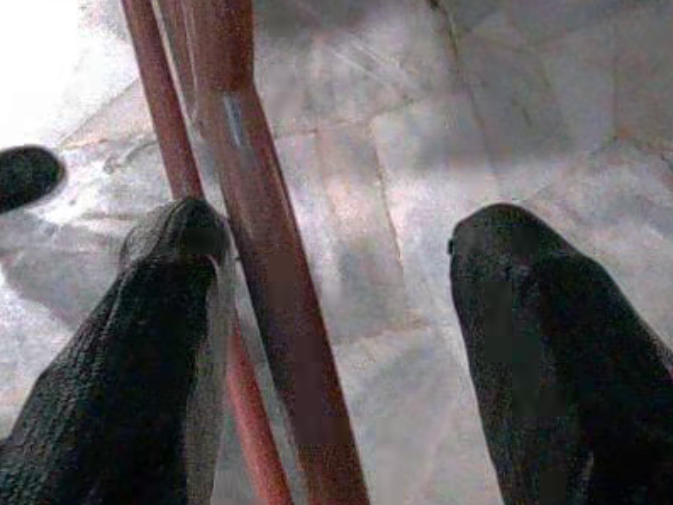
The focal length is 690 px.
> what's the real distance the spot at pixel <161, 319> to the spot at pixel <638, 160>
Use a full sentence.
From the spot at pixel <161, 319> to the spot at pixel <638, 160> it is 94.8 centimeters.
> what's the real distance the spot at pixel <270, 202> to the spot at pixel <300, 271>
Use a full sentence.
From the spot at pixel <270, 202> to the spot at pixel <300, 271> it is 1.2 centimeters.
> what's the real distance the spot at pixel <95, 371> to the spot at pixel <261, 282>
Use a full sentence.
From the spot at pixel <95, 371> to the spot at pixel <261, 282> it is 4.1 centimeters.
> Which of the spot at pixel <446, 395> or the spot at pixel <300, 271> is the shorter distance from the camera? Use a full sentence.
Between the spot at pixel <300, 271> and the spot at pixel <446, 395>, the nearer to the camera turns out to be the spot at pixel <300, 271>.
